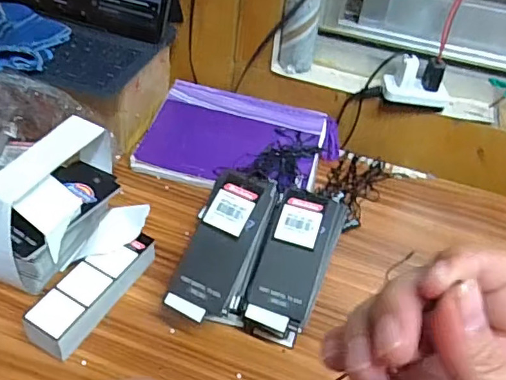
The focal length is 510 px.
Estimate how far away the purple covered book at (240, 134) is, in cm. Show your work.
Opposite edges: (156, 115), (338, 157)
Real size ≈ 22.2 cm
Size in pixels = √((338 − 156)² + (157 − 115)²) = 187 px
Depth = focal length × real size ÷ size in pixels = 510 × 22.2 ÷ 187 = 60.5 cm
